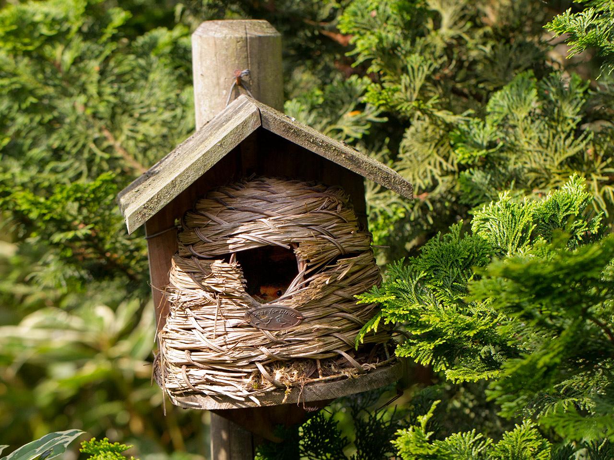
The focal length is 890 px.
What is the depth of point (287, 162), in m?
0.68
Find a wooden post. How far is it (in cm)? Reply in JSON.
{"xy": [232, 58], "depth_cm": 69.7}
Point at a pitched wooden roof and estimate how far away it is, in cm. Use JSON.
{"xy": [228, 140], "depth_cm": 58.8}
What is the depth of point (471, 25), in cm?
94.4
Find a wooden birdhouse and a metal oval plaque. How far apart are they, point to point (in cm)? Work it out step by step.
Wooden birdhouse: at (257, 241), depth ≈ 60.2 cm
Metal oval plaque: at (274, 317), depth ≈ 59.6 cm
Gap in the image plane ≈ 5.2 cm
Depth gap = 60.2 - 59.6 = 0.6 cm
Distance = √(gap in the image plane² + depth gap²) = √(5.2² + 0.6²) = 5.2 cm
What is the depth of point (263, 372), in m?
0.58
